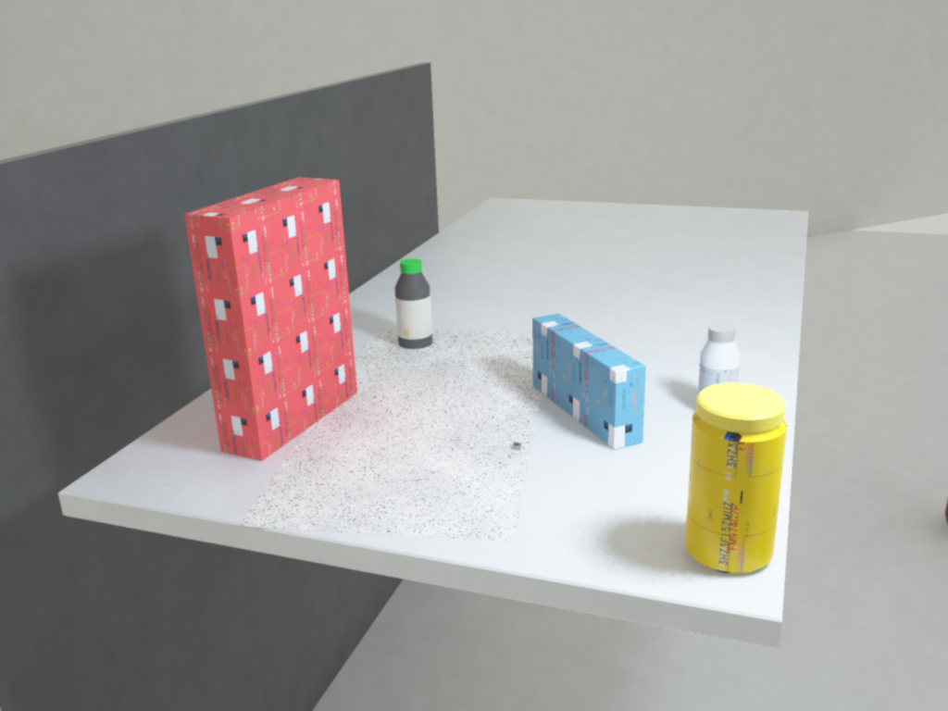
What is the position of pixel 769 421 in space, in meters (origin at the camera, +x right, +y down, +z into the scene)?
(0.235, 0.053, 0.733)

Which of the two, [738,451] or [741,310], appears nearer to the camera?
[738,451]

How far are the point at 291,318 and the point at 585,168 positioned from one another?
3.499 metres

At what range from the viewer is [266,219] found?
952 millimetres

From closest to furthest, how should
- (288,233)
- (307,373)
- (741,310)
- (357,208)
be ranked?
(288,233) → (307,373) → (741,310) → (357,208)

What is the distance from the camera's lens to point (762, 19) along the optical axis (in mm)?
4468

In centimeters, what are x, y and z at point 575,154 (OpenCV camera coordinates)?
(47.1, -93.5, 428.6)

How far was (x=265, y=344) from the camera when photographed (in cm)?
97.8

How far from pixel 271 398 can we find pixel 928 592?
1.800 metres

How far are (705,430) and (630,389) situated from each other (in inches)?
9.12

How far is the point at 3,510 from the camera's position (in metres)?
1.067

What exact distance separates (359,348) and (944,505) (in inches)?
75.57

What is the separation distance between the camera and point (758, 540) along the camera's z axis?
770 mm

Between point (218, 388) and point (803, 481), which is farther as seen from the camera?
point (803, 481)

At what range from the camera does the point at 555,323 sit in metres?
1.105

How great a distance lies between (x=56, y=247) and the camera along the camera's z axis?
1105mm

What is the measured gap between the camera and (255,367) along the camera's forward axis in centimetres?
96.9
